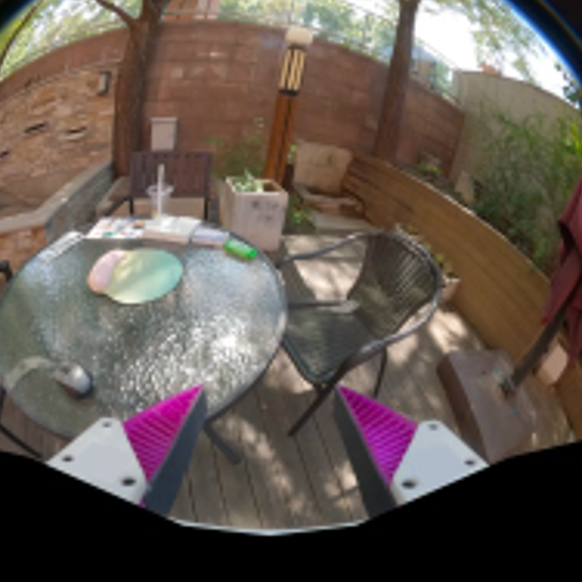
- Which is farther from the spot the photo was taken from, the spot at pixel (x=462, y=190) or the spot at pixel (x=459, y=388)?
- Comparing how far the spot at pixel (x=462, y=190) and the spot at pixel (x=459, y=388) are from the camera, the farther is the spot at pixel (x=462, y=190).
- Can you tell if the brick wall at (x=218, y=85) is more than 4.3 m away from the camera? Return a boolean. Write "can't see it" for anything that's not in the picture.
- False
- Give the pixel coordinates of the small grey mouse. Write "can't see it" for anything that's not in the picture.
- (x=72, y=379)
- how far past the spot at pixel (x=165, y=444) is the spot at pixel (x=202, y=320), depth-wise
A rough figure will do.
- The spot at pixel (x=202, y=320) sits deeper in the scene than the spot at pixel (x=165, y=444), by 0.4 m.
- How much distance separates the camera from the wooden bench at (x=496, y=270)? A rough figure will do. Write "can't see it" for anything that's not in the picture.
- The wooden bench at (x=496, y=270) appears at a camera distance of 1.8 m.
